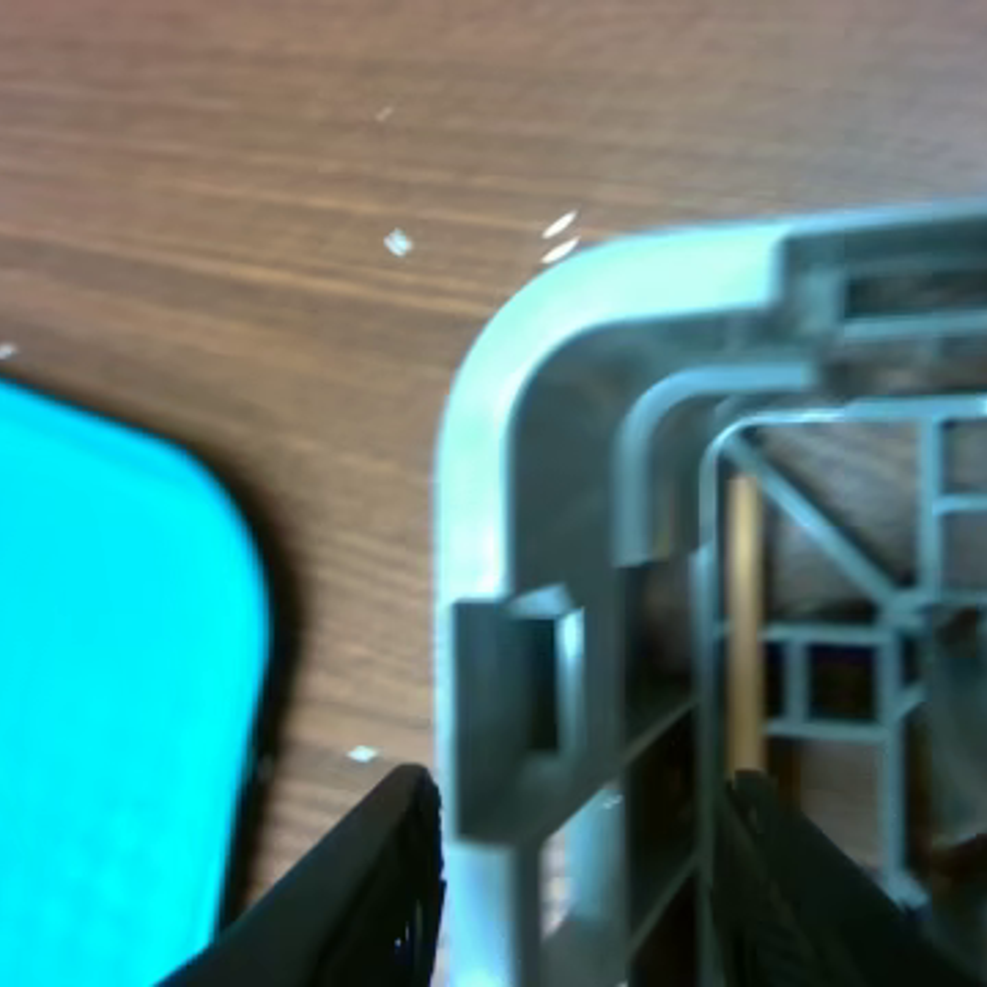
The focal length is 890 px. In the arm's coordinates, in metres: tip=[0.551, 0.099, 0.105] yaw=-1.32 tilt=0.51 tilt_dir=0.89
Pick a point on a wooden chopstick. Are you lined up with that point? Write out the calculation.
Wooden chopstick: at (741, 618)
Going straight down, the gripper lands at: (723, 645)
Error right in the picture ≈ 0.004 m
Error up in the picture ≈ 0.006 m
Picture right, in the arm's axes = (cos(yaw), sin(yaw)) = (cos(-1.32), sin(-1.32)) = (0.248, -0.969)
Picture up, in the arm's axes = (-sin(yaw), cos(yaw)) = (0.969, 0.248)
Move = error right × picture right + error up × picture up = 0.004 × (0.248, -0.969) + 0.006 × (0.969, 0.248) = (0.007, -0.002) m
New position = tip + move = (0.551, 0.099) + (0.007, -0.002) = (0.558, 0.097) m
Distance to move = √(0.007² + (-0.002)²) = 0.007 m
Lined up (within 0.02 m)? 0.007 < 0.02, so yes
